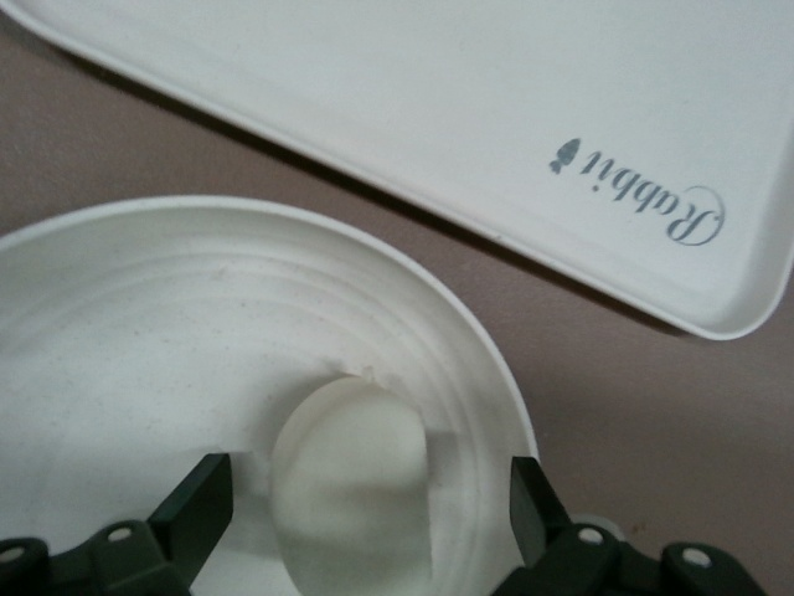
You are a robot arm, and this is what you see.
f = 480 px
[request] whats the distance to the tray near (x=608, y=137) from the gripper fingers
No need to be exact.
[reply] Looks like 0.15 metres.
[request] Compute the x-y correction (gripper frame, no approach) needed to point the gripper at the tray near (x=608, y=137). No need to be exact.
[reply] You'd move 0.09 metres right and 0.12 metres up.
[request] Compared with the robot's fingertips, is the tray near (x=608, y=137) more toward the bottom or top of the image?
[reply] The tray near (x=608, y=137) is nearer the top of the image than the robot's fingertips.
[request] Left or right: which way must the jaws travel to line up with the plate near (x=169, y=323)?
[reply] Left, I think.
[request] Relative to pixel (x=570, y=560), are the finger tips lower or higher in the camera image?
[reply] The finger tips are higher in the camera image.
